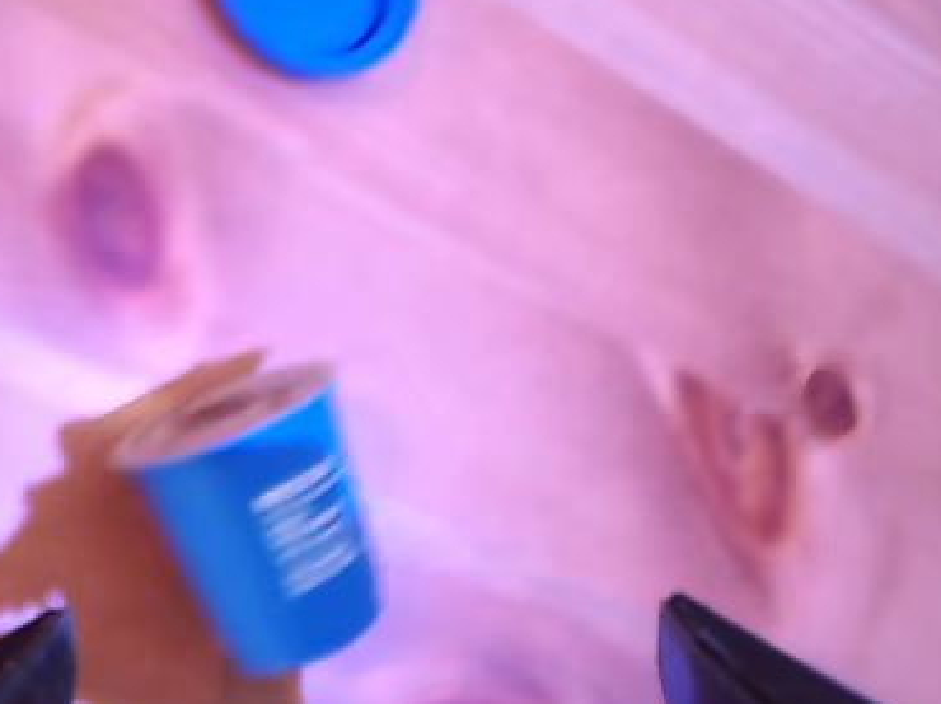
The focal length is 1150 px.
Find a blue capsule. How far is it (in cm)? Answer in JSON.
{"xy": [260, 517], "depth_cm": 15.5}
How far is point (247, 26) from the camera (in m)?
0.186
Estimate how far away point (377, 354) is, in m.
0.196
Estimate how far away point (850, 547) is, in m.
0.235
